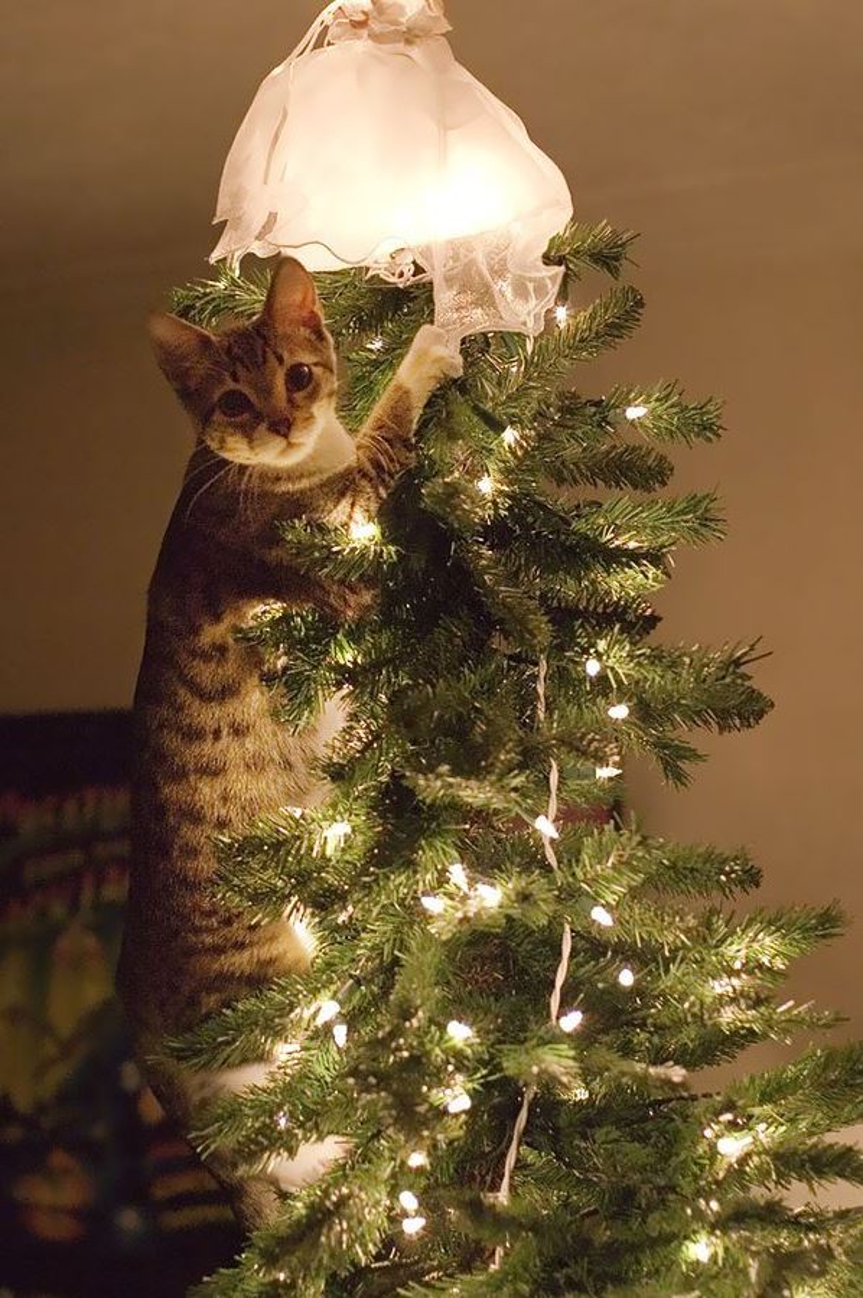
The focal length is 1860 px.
Q1. Before I do anything, I need to know how wide the tabby cat located at (218, 677) is.
A1. Around 0.112 meters, I'd say.

Q2. How far from the camera would you say the tabby cat located at (218, 677) is?
A2. Depth: 1.039 meters.

